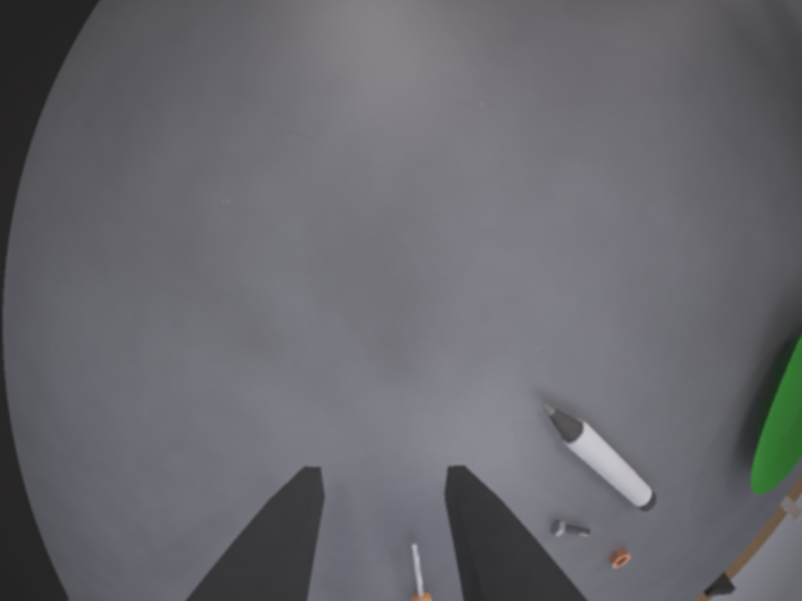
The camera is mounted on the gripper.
Determine if the end effector, advanced 7 cm along its pointing direction, would still be short of point (293,64). (Y/N)

N

What left/right and up/down correction puts the bolt dead ahead of the jaws in cm?

right by 9.6 cm, then down by 6.6 cm

The nut: nearer than 36 cm to the end effector's fingertips? (Y/N)

Y

Based on the wrist camera, what up or down move of the end effector aligns it with point (293,64) in cm?

up by 13.7 cm

Where does point (355,570) sit relative to the end effector, in its frame, along all three axes in cm?

left by 1.6 cm, then down by 9.8 cm, then forward by 3.2 cm

As viewed from the wrist camera, by how much is point (448,158) above or below the gripper's line in cm?

up by 9.7 cm

